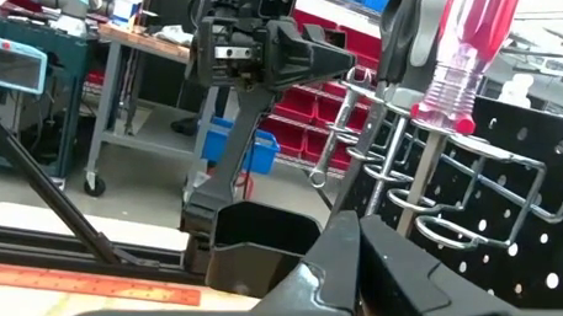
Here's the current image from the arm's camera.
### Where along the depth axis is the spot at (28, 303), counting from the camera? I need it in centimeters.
about 55.9 cm

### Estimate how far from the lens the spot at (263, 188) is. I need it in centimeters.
about 323.5 cm

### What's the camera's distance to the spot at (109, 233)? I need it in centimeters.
about 74.9 cm

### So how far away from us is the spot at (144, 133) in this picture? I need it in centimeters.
about 268.5 cm

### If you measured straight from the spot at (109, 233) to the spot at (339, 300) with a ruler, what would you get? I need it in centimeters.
about 76.8 cm

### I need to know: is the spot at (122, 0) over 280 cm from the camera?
no

